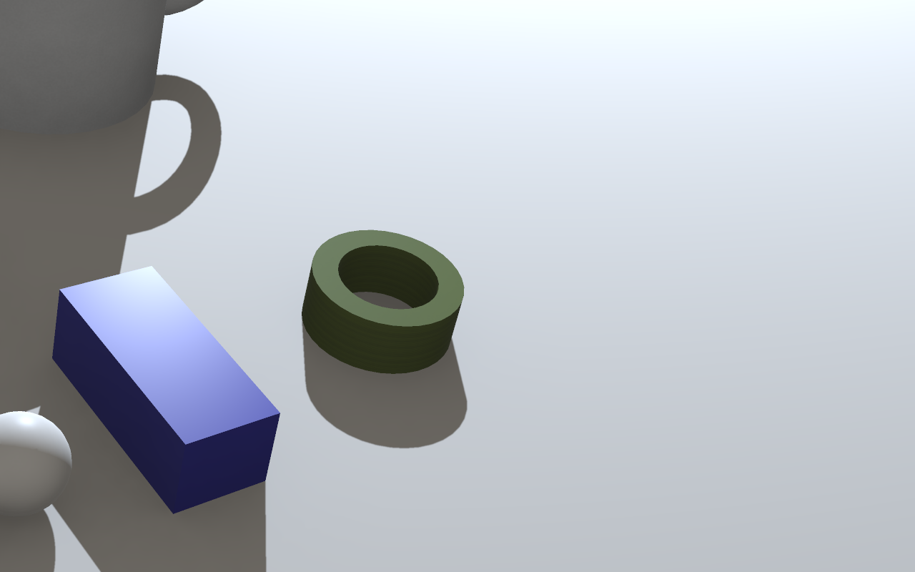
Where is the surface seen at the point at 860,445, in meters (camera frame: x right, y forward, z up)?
(0.130, 0.540, -0.051)

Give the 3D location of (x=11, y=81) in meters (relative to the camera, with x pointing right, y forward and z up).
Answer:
(-0.149, 0.560, 0.068)

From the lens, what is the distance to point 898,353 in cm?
58.6

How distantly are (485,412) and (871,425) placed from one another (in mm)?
133

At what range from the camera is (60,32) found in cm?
55.2

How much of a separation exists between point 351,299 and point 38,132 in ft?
0.461

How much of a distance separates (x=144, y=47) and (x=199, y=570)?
21.8 cm

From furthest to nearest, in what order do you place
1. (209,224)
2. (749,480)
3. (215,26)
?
(215,26) > (209,224) > (749,480)

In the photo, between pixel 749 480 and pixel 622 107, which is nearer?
pixel 749 480

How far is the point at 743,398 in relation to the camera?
1.790 ft

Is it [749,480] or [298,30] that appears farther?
[298,30]

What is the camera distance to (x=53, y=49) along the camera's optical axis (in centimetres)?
55.5

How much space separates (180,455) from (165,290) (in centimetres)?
6.3

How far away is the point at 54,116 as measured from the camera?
1.874ft

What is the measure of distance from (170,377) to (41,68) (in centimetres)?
15.6

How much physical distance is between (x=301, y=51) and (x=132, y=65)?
0.095 metres

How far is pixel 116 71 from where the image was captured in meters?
0.574

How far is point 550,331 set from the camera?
0.551 meters

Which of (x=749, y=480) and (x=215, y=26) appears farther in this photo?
(x=215, y=26)

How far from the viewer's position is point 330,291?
1.672ft

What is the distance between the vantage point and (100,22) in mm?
556

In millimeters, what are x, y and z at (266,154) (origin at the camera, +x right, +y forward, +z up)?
(-68, 596, 47)

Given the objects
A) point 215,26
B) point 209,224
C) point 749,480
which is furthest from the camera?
point 215,26
